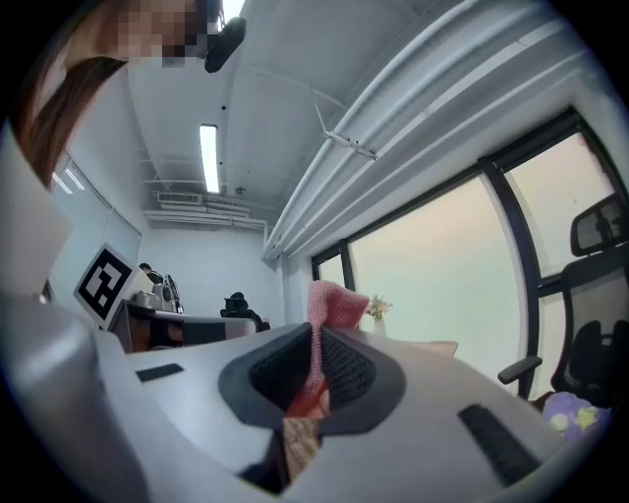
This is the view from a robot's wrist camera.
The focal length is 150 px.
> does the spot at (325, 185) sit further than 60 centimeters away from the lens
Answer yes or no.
yes
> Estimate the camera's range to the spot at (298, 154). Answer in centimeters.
About 219.9 centimeters from the camera.
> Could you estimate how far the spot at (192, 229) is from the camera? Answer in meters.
Around 2.814 meters.
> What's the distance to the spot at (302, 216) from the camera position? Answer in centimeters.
Looks like 172.2 centimeters.
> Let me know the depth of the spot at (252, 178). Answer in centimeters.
It's roughly 256.3 centimeters from the lens.
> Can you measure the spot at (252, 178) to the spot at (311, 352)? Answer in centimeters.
My estimate is 316.2 centimeters.
